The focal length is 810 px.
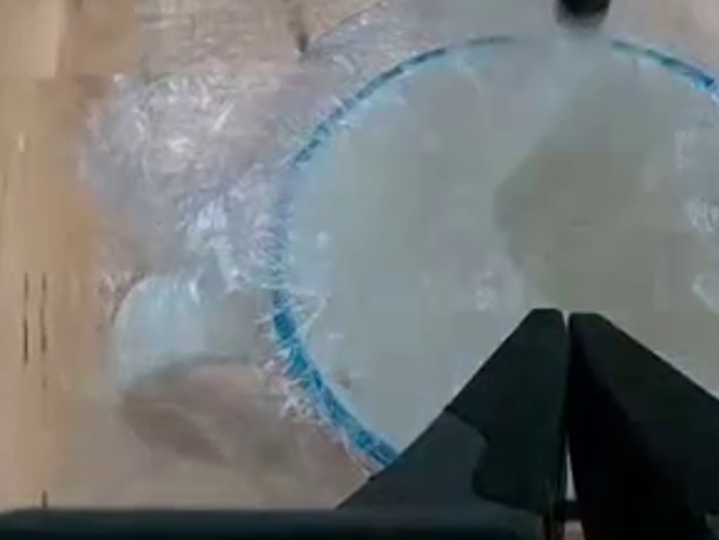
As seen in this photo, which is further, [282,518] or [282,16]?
[282,16]

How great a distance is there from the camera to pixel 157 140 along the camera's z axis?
0.28 meters

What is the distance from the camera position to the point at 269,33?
0.30m

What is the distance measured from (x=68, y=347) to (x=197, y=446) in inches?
1.93

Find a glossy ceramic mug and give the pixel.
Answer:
(553, 262)

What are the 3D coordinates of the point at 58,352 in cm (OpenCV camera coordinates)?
(-7.9, 2.2, 23.6)

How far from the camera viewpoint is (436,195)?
0.465ft

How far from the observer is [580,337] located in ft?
0.31

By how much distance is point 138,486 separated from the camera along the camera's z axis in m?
0.21

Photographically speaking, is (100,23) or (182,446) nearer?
(182,446)

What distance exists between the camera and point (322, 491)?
204 millimetres

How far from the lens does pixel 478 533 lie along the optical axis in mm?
35

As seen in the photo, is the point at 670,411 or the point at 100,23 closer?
the point at 670,411

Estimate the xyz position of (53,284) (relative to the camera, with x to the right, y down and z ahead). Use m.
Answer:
(-0.086, 0.004, 0.249)

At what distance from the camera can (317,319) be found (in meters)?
0.13

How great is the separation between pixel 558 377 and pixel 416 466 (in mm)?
24

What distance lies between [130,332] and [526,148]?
135 mm

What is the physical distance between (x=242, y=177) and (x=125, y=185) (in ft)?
0.12
